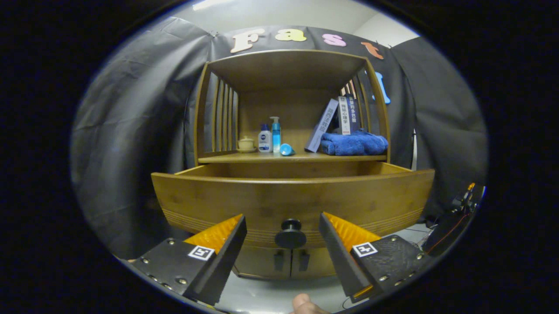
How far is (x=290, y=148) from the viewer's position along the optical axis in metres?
0.368

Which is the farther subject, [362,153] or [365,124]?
[365,124]

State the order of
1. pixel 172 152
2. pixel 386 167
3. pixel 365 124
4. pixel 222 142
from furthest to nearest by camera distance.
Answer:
pixel 172 152 → pixel 222 142 → pixel 365 124 → pixel 386 167

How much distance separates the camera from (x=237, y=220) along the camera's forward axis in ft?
0.439

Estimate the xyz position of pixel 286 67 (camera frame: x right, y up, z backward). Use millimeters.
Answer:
(13, 412, -425)

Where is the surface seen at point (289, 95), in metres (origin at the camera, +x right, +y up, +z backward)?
(0.034, 0.396, -0.655)

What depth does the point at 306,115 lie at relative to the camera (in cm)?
66.6

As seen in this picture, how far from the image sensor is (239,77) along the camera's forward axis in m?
0.478

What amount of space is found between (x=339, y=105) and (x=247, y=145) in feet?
1.392

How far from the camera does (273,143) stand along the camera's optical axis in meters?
0.619

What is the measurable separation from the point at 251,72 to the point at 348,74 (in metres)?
0.396

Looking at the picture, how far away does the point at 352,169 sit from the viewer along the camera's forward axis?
43.3cm

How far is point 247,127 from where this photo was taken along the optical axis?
2.257ft

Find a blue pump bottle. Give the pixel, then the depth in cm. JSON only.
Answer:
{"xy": [275, 132], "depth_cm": 61.1}

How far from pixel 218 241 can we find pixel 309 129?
2.184 feet

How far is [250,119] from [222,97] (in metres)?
0.222

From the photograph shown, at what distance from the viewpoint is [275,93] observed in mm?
658

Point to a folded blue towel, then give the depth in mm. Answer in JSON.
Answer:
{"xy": [355, 144], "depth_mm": 320}

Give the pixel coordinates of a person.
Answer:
(303, 304)

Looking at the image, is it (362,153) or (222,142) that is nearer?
(362,153)

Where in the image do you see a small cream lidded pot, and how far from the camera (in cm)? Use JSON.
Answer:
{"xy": [246, 144], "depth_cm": 59.2}
